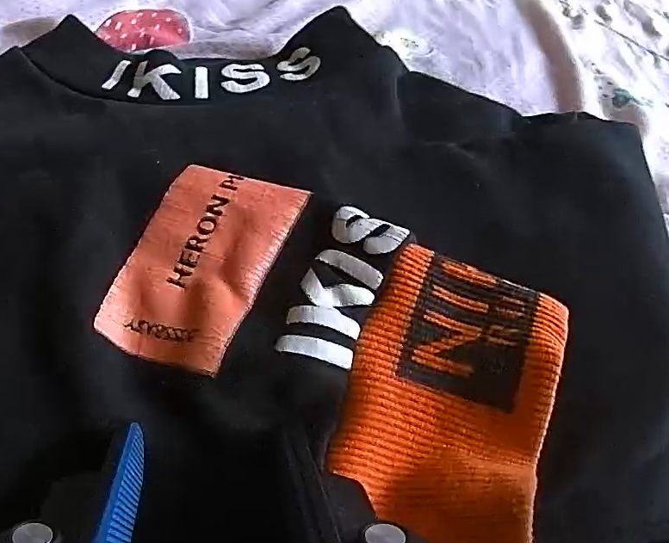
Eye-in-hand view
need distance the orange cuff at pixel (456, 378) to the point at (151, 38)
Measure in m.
0.241 meters
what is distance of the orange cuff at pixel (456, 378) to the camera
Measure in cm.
12.1 centimeters
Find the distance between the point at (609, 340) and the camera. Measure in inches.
5.4 inches
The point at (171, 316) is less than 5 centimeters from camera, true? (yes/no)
No
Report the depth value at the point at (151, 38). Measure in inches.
10.2 inches
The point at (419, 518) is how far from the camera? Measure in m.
0.102 meters
